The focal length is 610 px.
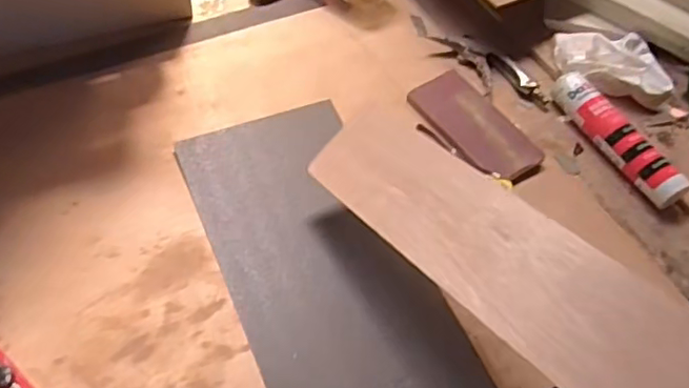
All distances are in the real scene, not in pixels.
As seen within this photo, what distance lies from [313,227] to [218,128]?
205 mm

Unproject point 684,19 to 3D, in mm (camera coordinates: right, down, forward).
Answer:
(495, -258, 947)

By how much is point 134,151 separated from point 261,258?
0.233 meters

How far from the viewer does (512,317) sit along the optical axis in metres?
0.563

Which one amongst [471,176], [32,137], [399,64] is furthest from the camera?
[399,64]

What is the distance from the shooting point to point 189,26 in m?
0.944

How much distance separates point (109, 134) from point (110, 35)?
22.7 centimetres

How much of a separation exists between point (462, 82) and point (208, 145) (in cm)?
37.4

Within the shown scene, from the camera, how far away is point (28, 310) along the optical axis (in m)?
0.661

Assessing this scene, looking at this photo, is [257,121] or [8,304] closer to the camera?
[8,304]

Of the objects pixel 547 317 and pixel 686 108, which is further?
pixel 686 108

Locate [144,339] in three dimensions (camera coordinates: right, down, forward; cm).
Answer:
(-22.3, 16.1, 65.8)

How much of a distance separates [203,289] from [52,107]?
36.3 centimetres

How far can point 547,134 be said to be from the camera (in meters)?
0.880

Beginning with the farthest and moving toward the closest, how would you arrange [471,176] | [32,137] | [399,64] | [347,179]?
[399,64] > [32,137] > [347,179] > [471,176]

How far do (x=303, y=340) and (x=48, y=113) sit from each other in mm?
481

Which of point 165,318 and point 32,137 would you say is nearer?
point 165,318

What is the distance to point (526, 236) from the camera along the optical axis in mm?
585

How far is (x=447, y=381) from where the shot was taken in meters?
0.684

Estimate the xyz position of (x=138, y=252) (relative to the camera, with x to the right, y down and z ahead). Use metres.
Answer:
(-0.248, 0.071, 0.708)

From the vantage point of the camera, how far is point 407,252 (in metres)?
0.628

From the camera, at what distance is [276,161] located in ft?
2.634

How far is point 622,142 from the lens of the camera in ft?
2.806
